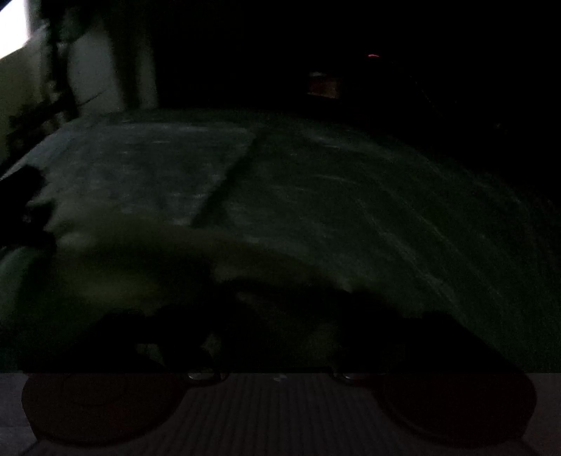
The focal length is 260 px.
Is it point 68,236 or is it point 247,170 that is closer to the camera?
point 68,236

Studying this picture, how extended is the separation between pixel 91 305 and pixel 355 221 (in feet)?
0.810

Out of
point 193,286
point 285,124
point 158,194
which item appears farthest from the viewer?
point 285,124

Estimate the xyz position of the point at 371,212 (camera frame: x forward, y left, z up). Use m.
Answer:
(0.257, -0.095, 0.017)

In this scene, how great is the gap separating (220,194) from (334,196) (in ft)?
0.391

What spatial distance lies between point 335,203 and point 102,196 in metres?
0.272

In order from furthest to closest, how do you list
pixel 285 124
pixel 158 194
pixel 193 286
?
pixel 285 124, pixel 158 194, pixel 193 286

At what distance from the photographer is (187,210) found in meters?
0.244

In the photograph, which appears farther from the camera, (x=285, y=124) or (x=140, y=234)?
(x=285, y=124)

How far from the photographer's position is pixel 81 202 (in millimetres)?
256

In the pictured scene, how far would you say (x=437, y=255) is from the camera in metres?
0.220

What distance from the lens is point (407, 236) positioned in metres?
0.236

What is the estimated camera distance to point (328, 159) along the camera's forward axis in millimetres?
327

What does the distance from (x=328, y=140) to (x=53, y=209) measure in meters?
0.399

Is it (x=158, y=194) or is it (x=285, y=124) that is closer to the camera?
(x=158, y=194)

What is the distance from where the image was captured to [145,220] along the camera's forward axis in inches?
9.12

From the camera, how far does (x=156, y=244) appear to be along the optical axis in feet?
0.679

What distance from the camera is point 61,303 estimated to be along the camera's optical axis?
15.6cm

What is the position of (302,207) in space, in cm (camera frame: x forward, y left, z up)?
(25.9, -2.4, 2.2)

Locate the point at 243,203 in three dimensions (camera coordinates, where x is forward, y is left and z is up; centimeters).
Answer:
(25.9, 3.4, 2.6)

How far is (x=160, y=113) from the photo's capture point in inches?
17.69

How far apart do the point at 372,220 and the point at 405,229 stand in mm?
36

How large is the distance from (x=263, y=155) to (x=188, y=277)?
197 millimetres
